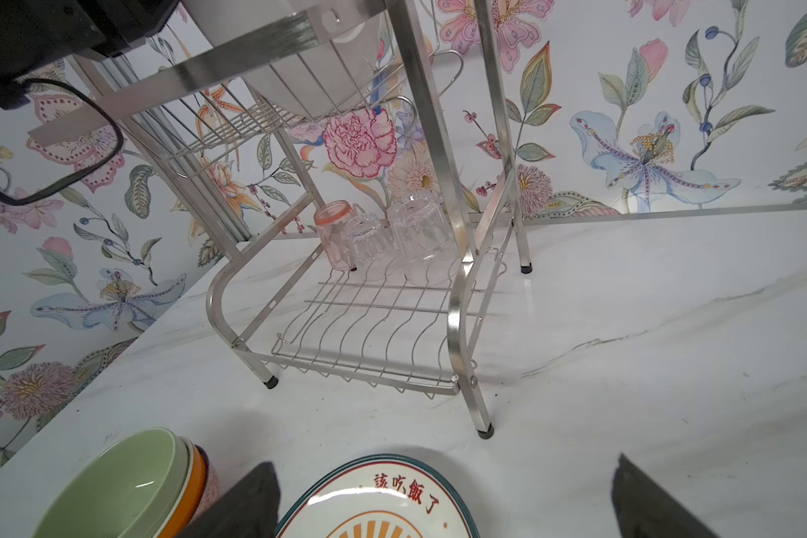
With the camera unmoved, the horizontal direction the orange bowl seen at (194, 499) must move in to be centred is right.
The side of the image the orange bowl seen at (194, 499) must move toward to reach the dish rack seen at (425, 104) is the right.
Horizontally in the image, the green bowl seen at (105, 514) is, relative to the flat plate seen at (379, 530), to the left.
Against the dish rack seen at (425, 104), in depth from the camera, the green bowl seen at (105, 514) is farther.
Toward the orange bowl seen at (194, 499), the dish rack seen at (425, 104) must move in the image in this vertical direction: down.
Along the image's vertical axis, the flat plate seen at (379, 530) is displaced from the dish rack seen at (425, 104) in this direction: down.
